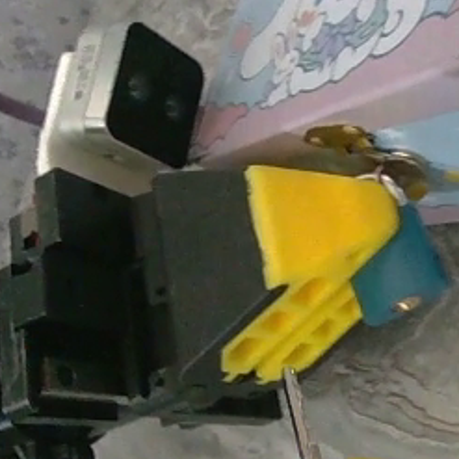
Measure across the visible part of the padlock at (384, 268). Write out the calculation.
Real size ≈ 2.4 cm
Edges: (354, 283), (435, 246)
Size in the image = sqrt((435 - 354)^2 + (283 - 246)^2) = 89 px
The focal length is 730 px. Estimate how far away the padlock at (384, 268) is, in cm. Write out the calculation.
Distance = focal length * real size / size in the image = 730 * 2.4 / 89 = 19.7 cm
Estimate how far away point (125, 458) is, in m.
0.368
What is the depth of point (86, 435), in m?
0.234
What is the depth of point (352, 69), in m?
0.179
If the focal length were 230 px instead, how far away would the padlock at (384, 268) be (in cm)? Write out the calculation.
Distance = focal length * real size / size in the image = 230 * 2.4 / 89 = 6.2 cm
